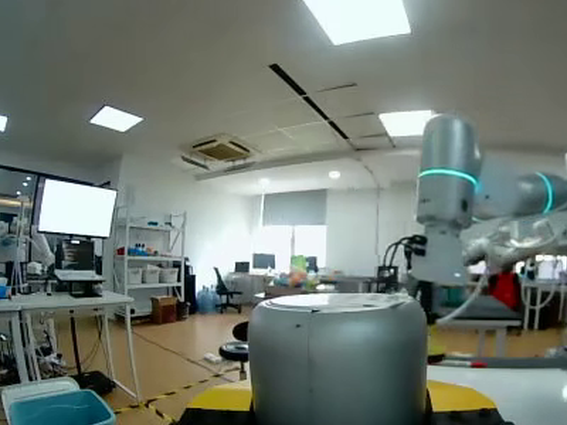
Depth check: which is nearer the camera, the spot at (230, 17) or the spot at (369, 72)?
The spot at (230, 17).
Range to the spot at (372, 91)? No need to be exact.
9 feet.
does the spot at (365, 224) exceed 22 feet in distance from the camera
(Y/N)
N.
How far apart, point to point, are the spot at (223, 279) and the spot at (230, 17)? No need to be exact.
16 feet.
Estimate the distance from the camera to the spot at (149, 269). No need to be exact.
14 feet.
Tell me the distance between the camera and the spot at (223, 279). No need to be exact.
19 feet.
